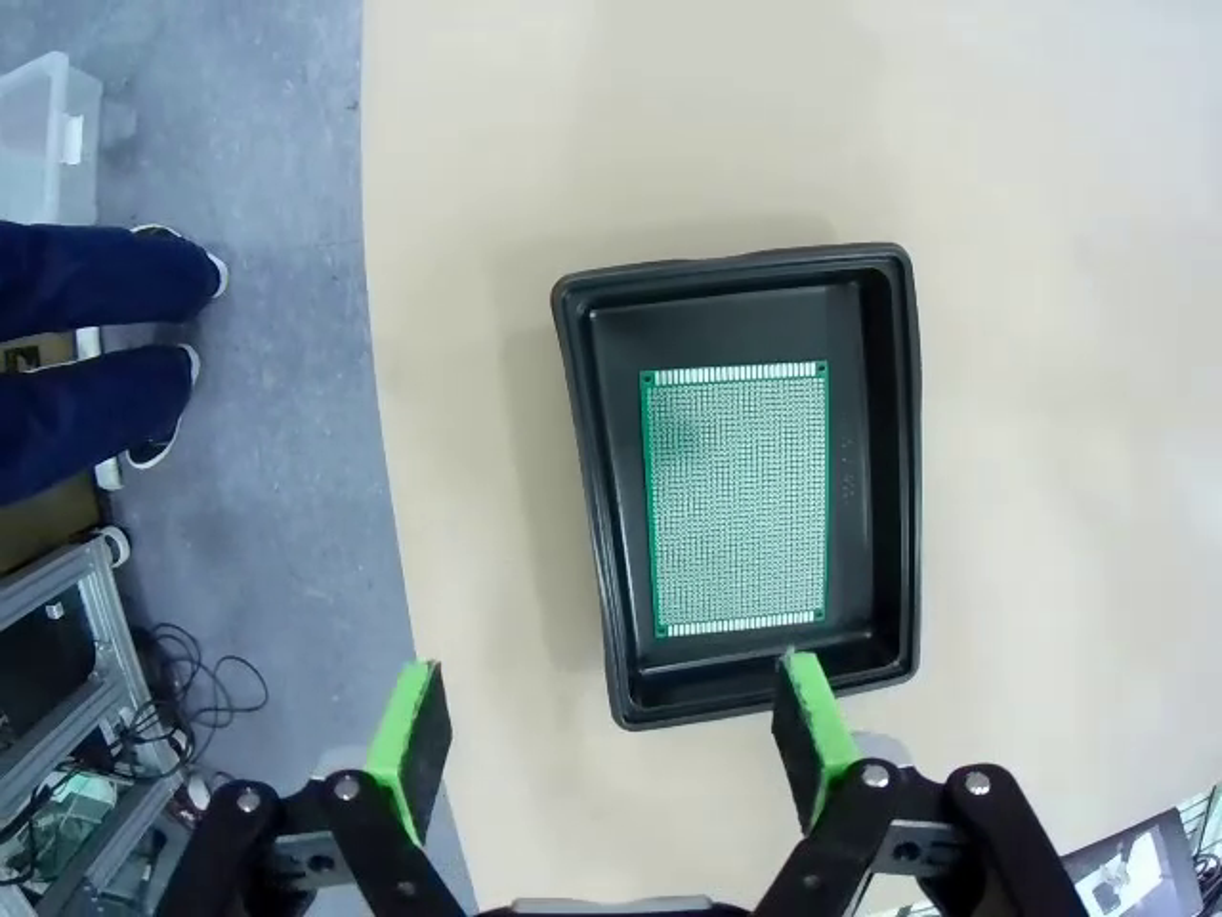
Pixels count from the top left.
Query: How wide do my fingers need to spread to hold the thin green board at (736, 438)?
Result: Approximately 0.08 m.
